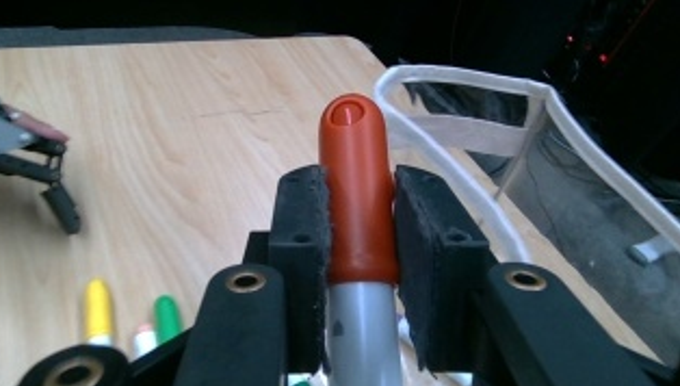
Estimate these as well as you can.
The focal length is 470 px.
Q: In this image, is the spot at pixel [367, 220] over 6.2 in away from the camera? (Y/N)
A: N.
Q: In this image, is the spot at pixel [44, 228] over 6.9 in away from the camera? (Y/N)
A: Y.
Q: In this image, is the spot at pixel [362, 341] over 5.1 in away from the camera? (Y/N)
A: N.
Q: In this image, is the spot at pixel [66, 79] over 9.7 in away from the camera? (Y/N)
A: Y.
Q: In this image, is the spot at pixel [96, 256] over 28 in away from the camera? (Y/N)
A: N.
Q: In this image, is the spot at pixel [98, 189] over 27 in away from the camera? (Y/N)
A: N.
